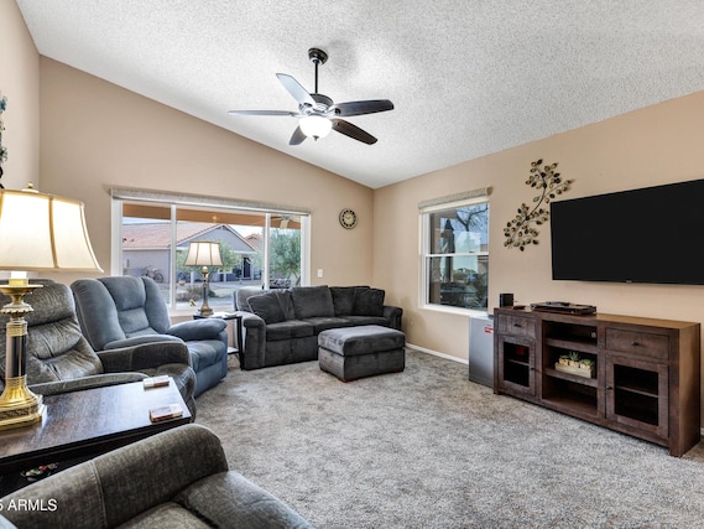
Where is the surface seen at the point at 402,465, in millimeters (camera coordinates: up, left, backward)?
(-1209, -308, -2225)

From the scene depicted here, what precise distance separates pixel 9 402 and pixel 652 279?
12.4ft

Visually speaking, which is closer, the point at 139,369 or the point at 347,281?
the point at 139,369

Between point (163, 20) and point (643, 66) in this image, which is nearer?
point (643, 66)

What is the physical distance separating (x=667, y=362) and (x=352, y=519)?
7.28ft

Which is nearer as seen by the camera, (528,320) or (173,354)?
(173,354)

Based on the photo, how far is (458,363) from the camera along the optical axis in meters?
4.50

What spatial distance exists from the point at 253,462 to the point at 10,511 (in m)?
1.49

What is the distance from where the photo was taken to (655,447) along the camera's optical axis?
240 cm

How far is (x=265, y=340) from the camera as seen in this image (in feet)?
14.2

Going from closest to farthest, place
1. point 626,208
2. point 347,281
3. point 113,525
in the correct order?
1. point 113,525
2. point 626,208
3. point 347,281

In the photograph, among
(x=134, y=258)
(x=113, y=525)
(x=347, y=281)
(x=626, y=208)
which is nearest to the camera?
(x=113, y=525)

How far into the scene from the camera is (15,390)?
138 centimetres

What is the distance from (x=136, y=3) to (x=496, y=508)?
410 centimetres

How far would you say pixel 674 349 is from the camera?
2.31 meters

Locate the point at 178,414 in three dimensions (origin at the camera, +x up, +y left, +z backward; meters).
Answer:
(-0.57, 0.66, -1.44)

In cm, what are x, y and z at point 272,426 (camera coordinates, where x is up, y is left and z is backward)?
(-120, 58, -277)

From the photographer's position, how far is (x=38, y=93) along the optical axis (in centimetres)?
393

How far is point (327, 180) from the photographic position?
580cm

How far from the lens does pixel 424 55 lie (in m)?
2.76

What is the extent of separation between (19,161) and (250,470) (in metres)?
3.19

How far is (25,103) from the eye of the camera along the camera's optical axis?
3404 mm

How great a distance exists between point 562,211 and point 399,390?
7.39 ft
